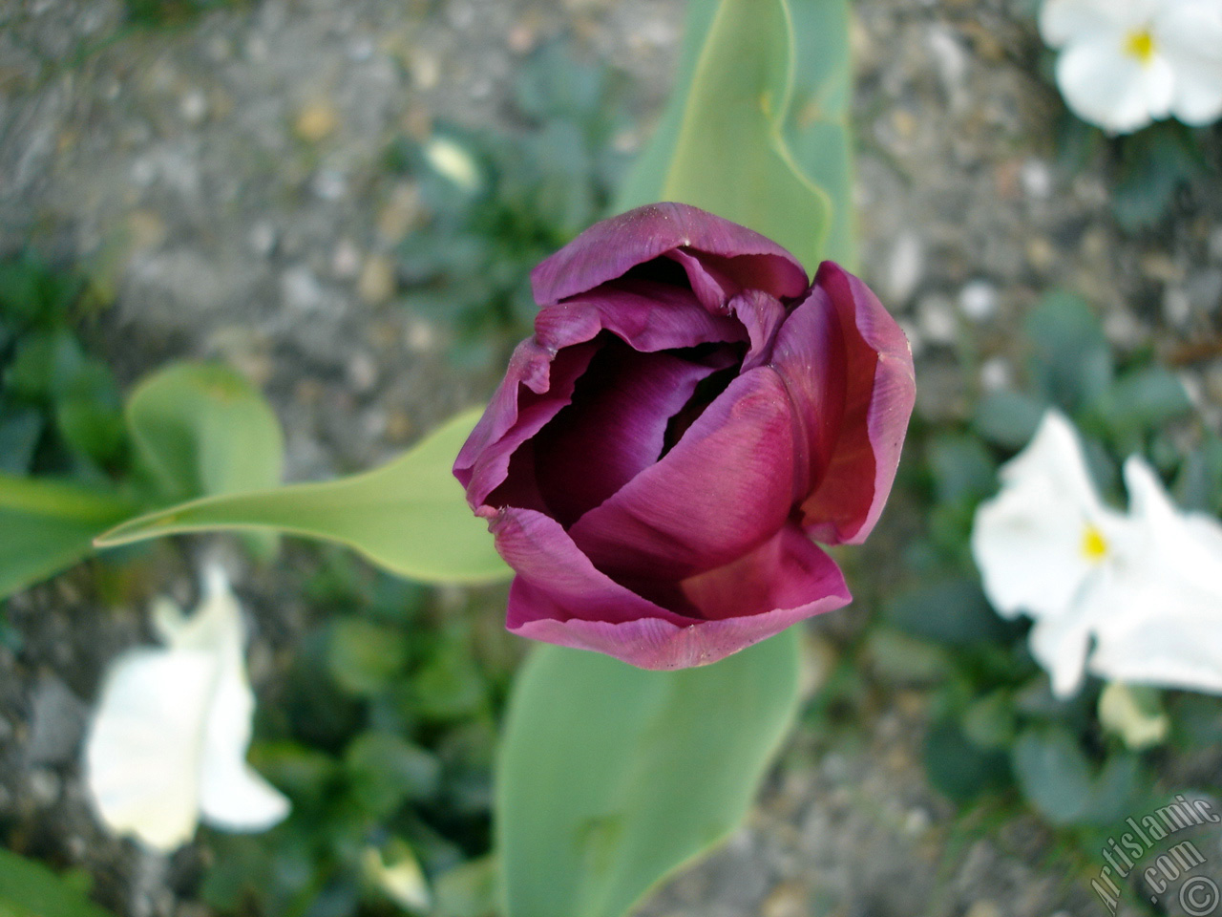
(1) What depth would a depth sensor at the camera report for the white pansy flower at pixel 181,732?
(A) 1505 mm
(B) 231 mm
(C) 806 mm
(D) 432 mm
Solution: B
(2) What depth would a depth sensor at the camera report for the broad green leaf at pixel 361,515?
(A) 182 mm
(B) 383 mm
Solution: A
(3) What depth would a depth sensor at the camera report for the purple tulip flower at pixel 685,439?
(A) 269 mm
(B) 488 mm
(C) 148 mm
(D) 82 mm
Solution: C
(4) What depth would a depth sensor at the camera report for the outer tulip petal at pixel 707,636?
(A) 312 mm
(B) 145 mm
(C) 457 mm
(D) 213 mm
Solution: B
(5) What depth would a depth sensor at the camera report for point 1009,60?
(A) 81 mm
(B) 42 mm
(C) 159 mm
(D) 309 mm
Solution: D
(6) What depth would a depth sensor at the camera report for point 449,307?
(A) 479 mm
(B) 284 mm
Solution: B
